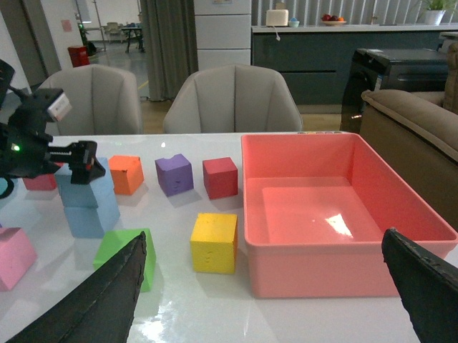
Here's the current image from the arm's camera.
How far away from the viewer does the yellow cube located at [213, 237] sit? Looks like 39.0 centimetres.
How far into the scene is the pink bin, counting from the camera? 56.8 centimetres, roughly.
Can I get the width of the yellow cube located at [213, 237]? Roughly 6.4 centimetres.
